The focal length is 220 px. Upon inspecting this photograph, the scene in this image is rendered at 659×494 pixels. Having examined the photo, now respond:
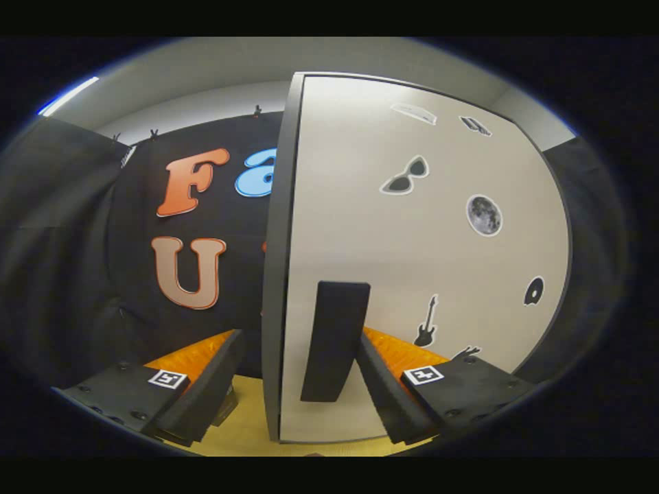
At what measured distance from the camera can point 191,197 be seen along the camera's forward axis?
653mm

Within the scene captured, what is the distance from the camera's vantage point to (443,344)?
0.164m

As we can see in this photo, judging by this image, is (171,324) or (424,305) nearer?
(424,305)

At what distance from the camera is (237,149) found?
0.687 m

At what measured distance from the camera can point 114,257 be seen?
596 mm

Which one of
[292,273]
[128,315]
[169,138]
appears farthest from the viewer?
[169,138]

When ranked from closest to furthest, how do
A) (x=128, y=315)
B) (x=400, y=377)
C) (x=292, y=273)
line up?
(x=400, y=377) → (x=292, y=273) → (x=128, y=315)

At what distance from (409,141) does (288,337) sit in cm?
21.7

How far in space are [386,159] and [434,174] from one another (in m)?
0.045

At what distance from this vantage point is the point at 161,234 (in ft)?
2.092

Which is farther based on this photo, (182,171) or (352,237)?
(182,171)

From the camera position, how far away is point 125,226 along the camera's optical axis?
62.8 cm

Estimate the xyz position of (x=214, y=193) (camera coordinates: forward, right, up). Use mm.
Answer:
(655, -373, 211)

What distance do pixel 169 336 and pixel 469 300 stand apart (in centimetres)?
87.6

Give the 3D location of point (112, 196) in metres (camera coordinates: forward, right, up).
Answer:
(0.633, -0.962, 0.288)

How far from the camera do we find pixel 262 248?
633 mm

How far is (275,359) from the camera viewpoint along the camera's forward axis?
0.153m

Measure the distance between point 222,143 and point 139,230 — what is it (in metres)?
0.508

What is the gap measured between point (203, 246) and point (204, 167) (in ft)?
1.102

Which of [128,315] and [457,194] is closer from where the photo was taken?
[457,194]

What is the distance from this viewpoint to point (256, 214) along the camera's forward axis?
2.121ft

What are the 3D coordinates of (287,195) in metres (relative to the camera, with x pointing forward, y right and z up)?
(0.162, -0.031, 0.044)

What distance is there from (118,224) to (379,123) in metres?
1.019
